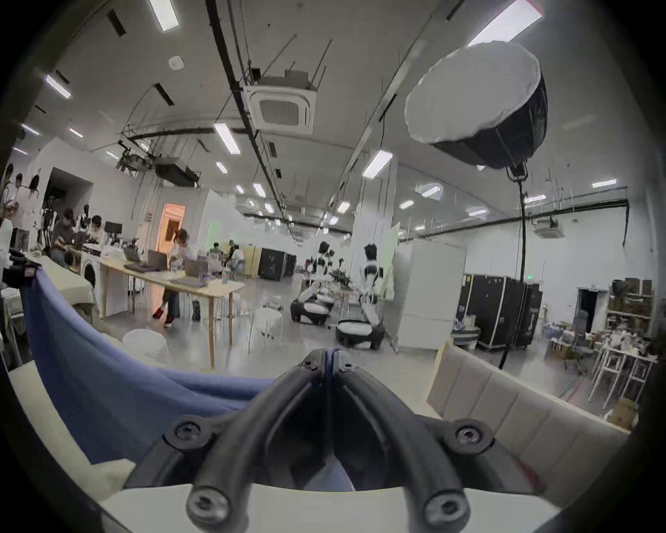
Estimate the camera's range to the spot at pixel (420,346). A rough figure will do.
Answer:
Approx. 2.8 metres
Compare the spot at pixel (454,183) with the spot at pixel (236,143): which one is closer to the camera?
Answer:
The spot at pixel (236,143)
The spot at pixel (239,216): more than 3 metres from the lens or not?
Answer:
Yes
